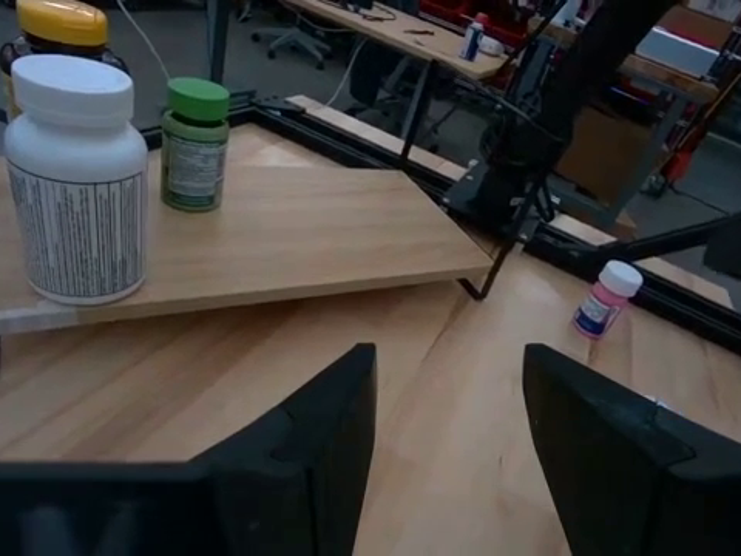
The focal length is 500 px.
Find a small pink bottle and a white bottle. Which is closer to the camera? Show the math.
Small pink bottle: at (615, 288), depth: about 49.6 cm
White bottle: at (76, 147), depth: about 24.6 cm
Comparison: 24.6 < 49.6
Answer: white bottle
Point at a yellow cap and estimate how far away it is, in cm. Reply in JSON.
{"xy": [65, 22], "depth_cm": 29.4}
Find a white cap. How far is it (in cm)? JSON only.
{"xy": [73, 91], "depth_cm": 23.3}
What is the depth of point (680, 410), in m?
0.475
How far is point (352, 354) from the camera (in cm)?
9.9
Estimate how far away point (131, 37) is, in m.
2.975
